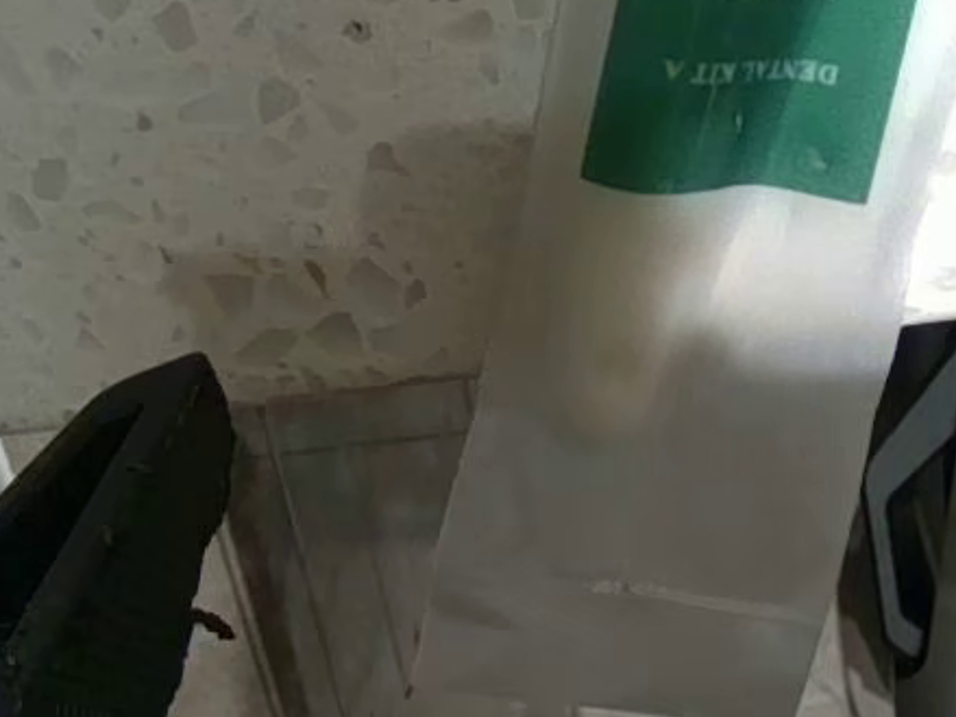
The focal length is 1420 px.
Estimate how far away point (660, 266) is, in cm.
12.6
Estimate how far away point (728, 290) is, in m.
0.130
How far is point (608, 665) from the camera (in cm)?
15.0
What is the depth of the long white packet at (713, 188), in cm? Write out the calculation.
Physical span: about 3.5 cm
Endpoints: (533, 150), (910, 231)
Span in the image = sqrt((910 - 533)^2 + (231 - 150)^2) = 386 px
Depth = focal length * physical span / span in the image = 1420 * 3.5 / 386 = 12.9 cm
